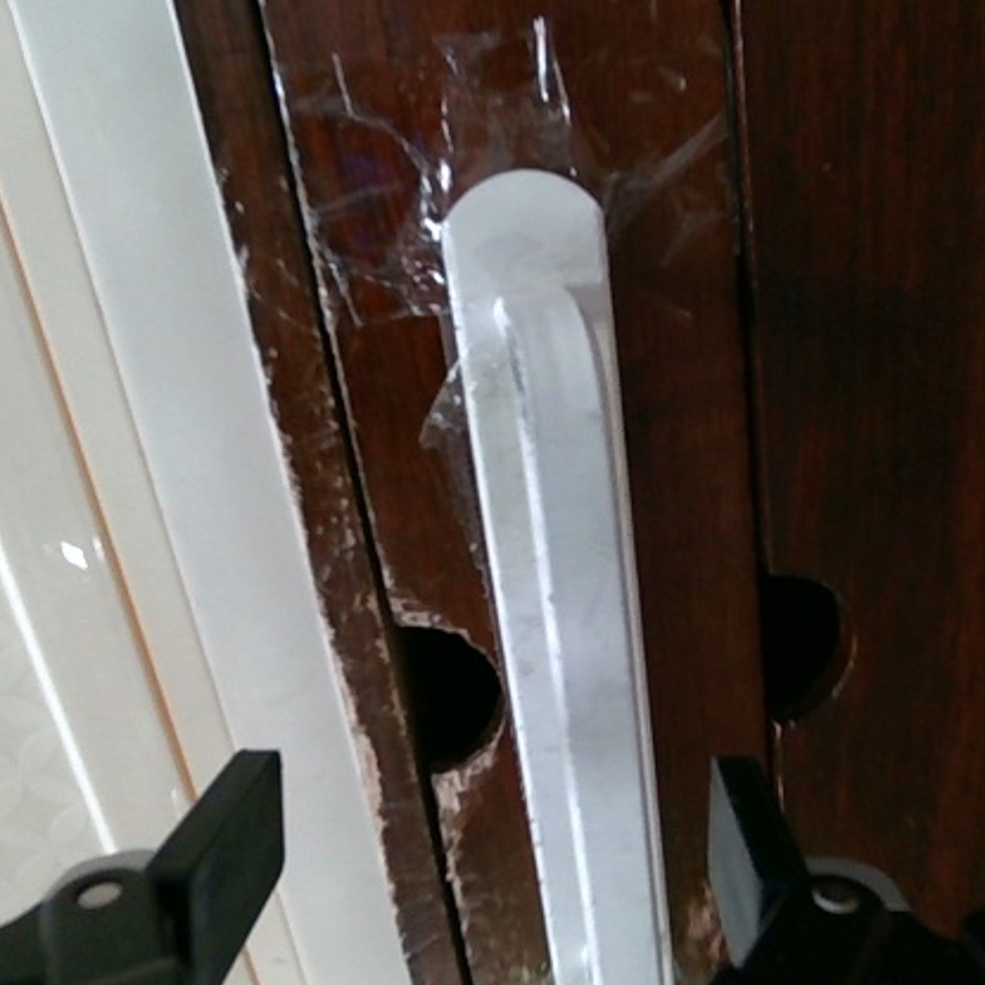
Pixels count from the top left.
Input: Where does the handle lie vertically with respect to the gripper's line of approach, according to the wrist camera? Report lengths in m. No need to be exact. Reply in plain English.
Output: Go 0.01 m up.
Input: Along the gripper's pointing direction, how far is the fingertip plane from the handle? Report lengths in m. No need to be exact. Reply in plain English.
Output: 0.02 m in the pointing direction.
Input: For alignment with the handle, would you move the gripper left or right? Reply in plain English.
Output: Right.
